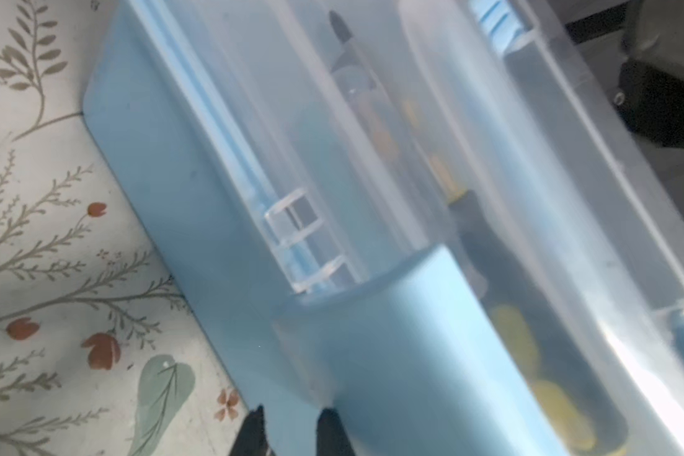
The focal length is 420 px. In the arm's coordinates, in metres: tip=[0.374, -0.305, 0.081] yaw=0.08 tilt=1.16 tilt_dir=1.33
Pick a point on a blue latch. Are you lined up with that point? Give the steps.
Blue latch: at (436, 405)
Going straight down, the gripper lands at: (286, 438)
Error right in the picture: about 0.004 m
Error up in the picture: about 0.002 m
Picture right, in the arm's axes = (cos(yaw), sin(yaw)) = (cos(0.08), sin(0.08)) = (0.997, 0.080)
Picture up, in the arm's axes = (-sin(yaw), cos(yaw)) = (-0.080, 0.997)
Move = error right * picture right + error up * picture up = 0.004 * (0.997, 0.080) + 0.002 * (-0.080, 0.997) = (0.004, 0.002) m
Target = tip + move = (0.374, -0.305) + (0.004, 0.002) = (0.378, -0.303) m
Distance to move = sqrt(0.004^2 + 0.002^2) = 0.004 m
Lined up (within 0.02 m)? 0.004 < 0.02, so yes
